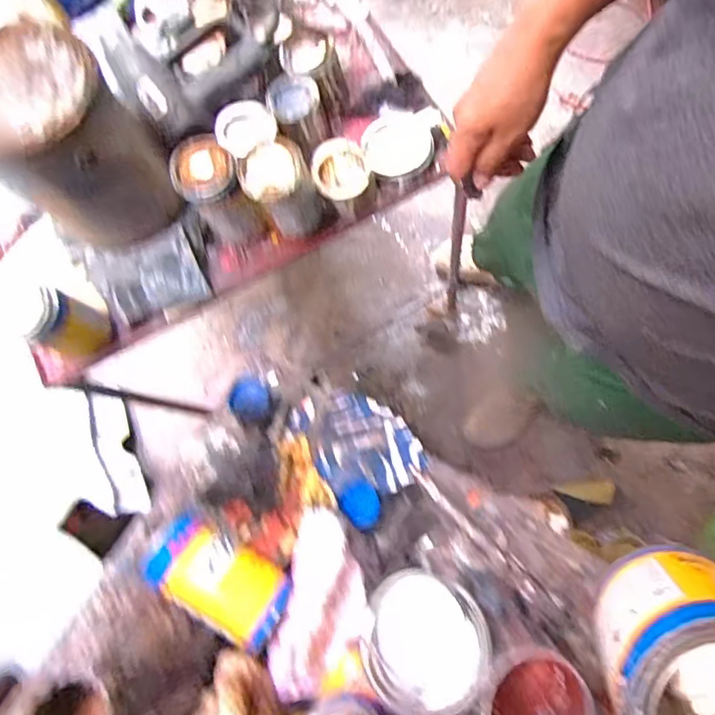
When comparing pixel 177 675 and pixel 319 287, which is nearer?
pixel 177 675

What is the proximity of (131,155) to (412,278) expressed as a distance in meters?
0.905

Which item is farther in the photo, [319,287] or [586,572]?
[319,287]

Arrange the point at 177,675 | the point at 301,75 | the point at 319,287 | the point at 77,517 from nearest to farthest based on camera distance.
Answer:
the point at 177,675 → the point at 301,75 → the point at 77,517 → the point at 319,287

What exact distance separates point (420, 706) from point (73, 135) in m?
0.603

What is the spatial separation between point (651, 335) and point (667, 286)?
2.01 inches

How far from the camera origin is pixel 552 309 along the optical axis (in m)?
0.526

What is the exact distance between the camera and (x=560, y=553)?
573mm

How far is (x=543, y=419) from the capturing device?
1311mm

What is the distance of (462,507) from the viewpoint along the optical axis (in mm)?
566

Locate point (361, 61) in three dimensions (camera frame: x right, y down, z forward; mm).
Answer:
(7, -433, 747)

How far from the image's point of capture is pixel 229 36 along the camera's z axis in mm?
708

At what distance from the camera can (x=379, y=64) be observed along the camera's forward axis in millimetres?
729

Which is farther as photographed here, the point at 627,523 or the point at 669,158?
the point at 627,523

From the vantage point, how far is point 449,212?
1.373m

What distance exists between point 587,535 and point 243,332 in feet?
3.153

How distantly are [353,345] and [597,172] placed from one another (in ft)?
3.442

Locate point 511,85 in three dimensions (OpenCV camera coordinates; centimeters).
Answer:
(12.5, -22.2, 40.4)

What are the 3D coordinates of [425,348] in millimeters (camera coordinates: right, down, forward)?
(180, -27, 1361)

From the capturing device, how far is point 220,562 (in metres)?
0.540

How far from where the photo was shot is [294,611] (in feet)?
1.756

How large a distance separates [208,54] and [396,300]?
0.761m

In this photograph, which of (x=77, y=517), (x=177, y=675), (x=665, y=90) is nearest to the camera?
(x=665, y=90)
